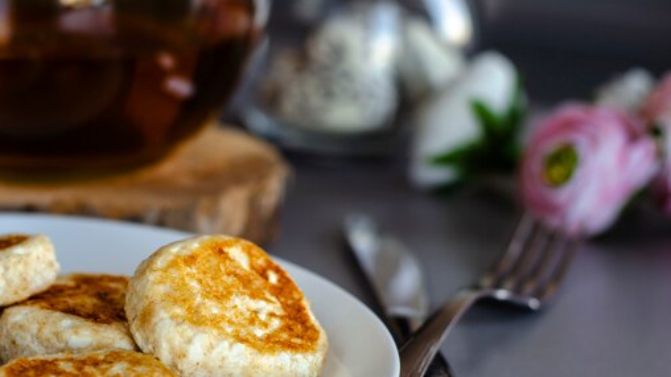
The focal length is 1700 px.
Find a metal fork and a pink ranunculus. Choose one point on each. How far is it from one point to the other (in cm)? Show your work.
Metal fork: pixel (499, 282), depth ≈ 63.0 cm
Pink ranunculus: pixel (585, 167), depth ≈ 69.0 cm
Offset across the image ≈ 6.2 cm
Depth offset = 69.0 - 63.0 = 6.0 cm
Total distance = sqrt(offset across the image^2 + depth offset^2) = sqrt(6.2^2 + 6.0^2) = 8.6 cm
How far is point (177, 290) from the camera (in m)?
0.48
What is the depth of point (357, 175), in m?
0.80
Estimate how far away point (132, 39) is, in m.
0.63
